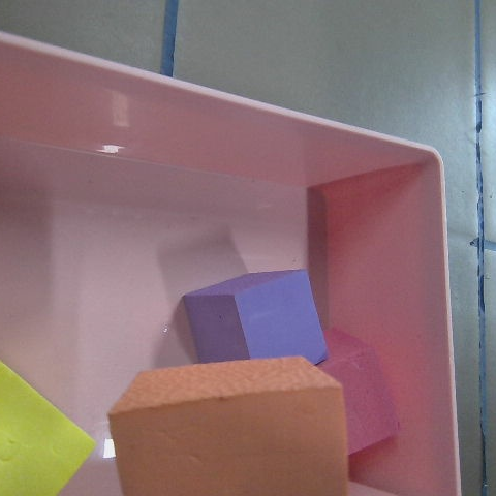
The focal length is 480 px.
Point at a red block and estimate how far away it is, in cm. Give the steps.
Position in the image: (351, 362)
Opposite edges: (337, 330), (376, 441)
Apparent size = sqrt((376 - 337)^2 + (441 - 330)^2) = 118 px
Physical size ≈ 8.7 cm
Distance = focal length * physical size / apparent size = 480 * 8.7 / 118 = 35.4 cm
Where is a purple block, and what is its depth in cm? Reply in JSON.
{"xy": [259, 314], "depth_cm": 28.5}
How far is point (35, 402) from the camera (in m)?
0.218
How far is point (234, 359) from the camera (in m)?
0.291
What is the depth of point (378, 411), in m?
0.333
